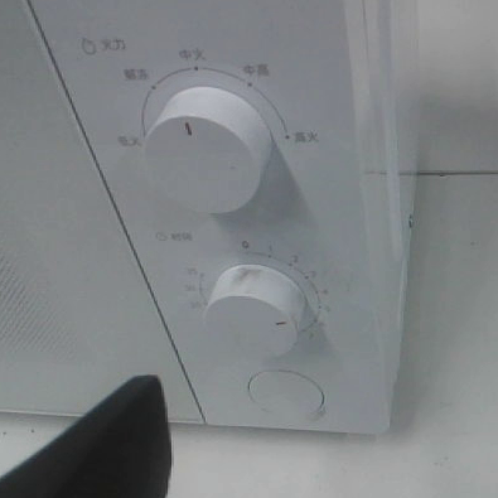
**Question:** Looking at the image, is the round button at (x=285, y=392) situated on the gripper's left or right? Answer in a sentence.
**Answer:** To bring the tool in line with the round button at (x=285, y=392), nudge it left.

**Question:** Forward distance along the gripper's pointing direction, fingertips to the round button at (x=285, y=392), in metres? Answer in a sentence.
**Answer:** The round button at (x=285, y=392) lies ahead of the gripper tips, along the gripper axis, by 0.140 metres.

